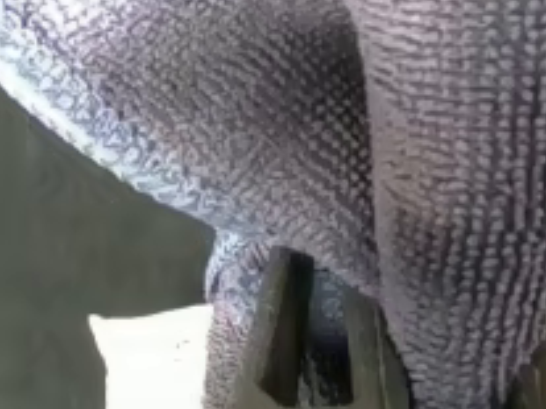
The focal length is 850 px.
how far away is the surface at 156,391 from the camera in this shot
(Unit: centimetres)

Around 25.0cm.

Give the 3D distance separating the surface at 14,175 and the surface at 188,281. (Unit: centimetres)

Around 5.2cm.

Using depth, how far is the surface at 151,244 from the surface at 191,378? (Unit: centimetres)

Around 4.6cm.

What's the distance from my viewpoint to the surface at 151,244? (Unit: centimetres)

Around 22.6cm.

the depth at the surface at 188,281? (Unit: centimetres)

Around 23.1cm.

At what distance from the camera does the surface at 14,175 appear? (Unit: centimetres)

Around 21.5cm.

